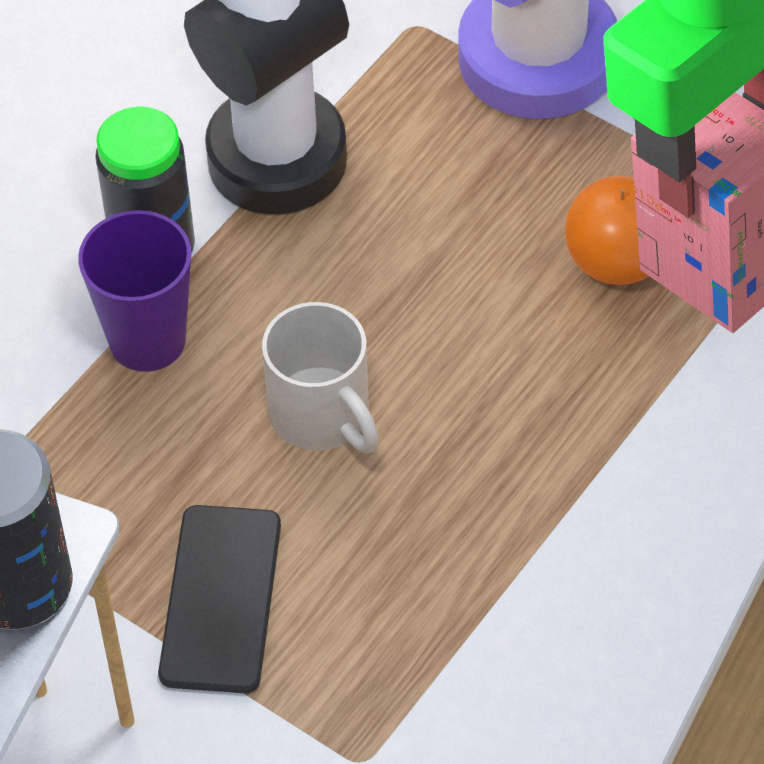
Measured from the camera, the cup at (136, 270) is 2.02m away.
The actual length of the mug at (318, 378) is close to 0.11m.
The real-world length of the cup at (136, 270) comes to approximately 0.12m.
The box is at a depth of 1.62m.
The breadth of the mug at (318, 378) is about 0.07m.
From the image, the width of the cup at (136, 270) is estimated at 0.07m.
